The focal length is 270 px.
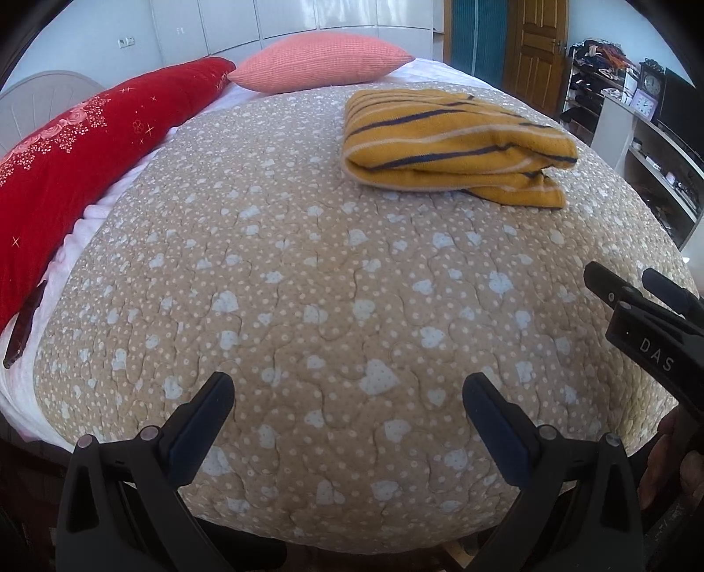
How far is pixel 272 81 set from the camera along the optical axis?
0.454 meters

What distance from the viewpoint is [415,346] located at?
134 millimetres

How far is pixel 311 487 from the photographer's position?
103 mm

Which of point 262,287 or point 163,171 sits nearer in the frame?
point 262,287

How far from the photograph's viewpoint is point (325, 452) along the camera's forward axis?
0.362 feet

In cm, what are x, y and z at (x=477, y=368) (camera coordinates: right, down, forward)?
(6.7, 3.8, 12.6)

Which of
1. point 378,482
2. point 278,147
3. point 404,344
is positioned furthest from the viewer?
point 278,147

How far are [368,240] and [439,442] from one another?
5.15 inches

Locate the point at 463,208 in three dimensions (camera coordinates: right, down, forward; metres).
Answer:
(0.093, -0.070, 0.197)

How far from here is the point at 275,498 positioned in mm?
100

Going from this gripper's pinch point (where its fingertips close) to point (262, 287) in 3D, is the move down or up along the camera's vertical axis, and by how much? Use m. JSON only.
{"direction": "up", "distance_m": 0.039}

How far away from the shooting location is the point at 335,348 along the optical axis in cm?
13.6

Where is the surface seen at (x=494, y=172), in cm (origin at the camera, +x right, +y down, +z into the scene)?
(11.6, -9.8, 17.7)

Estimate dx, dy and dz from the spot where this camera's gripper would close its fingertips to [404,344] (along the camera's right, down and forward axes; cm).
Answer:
(2.9, -1.0, 0.5)

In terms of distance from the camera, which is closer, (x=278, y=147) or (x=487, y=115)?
(x=487, y=115)

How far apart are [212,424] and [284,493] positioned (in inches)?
2.13

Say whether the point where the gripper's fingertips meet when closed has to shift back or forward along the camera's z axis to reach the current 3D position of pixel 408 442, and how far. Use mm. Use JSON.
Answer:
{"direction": "back", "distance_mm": 20}

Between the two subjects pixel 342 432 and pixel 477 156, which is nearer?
pixel 342 432

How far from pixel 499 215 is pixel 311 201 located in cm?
15.6

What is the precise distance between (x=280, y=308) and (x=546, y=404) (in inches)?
6.47

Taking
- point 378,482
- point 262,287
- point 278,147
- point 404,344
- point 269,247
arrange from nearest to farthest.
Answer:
point 378,482
point 404,344
point 262,287
point 269,247
point 278,147

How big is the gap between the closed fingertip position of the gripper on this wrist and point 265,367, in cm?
4.3

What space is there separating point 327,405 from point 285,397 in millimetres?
21

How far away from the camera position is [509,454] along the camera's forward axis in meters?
0.064

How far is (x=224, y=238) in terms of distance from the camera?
198 millimetres

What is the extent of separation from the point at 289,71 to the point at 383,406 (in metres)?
0.650

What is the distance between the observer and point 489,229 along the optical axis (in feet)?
0.583
